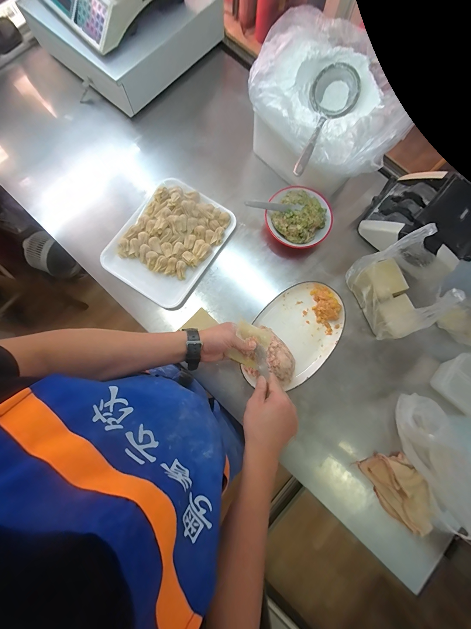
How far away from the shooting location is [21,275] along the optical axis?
1.222 meters

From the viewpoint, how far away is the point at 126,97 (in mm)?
681

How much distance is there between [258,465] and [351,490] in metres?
0.385

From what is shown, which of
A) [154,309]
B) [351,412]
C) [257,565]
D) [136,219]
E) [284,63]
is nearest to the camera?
[257,565]

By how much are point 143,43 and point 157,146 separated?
22.8cm

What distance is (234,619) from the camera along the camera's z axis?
26.5cm

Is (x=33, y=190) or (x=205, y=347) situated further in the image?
(x=33, y=190)

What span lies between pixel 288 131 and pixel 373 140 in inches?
6.94

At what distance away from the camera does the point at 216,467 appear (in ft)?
1.084

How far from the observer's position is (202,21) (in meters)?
0.708

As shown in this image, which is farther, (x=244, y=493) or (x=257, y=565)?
(x=244, y=493)

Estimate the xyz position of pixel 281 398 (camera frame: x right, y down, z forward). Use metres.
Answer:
(0.075, 0.138, 0.406)

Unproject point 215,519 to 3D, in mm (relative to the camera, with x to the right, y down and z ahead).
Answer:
(-23, 235, 285)

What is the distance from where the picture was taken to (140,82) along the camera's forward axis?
2.299ft

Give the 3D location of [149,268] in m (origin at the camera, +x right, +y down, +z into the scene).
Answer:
(-0.232, -0.125, 0.668)

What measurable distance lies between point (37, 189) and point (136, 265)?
76.4 cm

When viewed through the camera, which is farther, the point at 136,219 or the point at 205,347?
the point at 136,219

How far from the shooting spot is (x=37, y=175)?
0.990 meters

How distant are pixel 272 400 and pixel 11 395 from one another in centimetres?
32.6

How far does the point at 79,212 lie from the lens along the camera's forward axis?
117.1 centimetres

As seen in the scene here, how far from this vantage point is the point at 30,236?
1137 millimetres

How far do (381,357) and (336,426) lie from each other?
28.4 centimetres

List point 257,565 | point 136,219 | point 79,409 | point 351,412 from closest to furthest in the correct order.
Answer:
point 79,409
point 257,565
point 136,219
point 351,412
